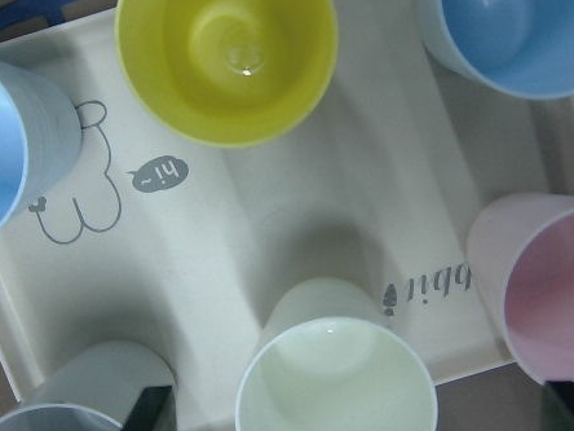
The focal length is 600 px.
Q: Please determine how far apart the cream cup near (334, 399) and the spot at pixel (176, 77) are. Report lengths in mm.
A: 173
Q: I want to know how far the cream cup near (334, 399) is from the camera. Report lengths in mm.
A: 303
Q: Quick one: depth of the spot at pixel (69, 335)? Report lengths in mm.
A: 315
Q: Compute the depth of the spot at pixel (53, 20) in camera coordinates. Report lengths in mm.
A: 283
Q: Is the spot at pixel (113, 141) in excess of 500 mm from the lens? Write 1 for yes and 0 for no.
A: 0
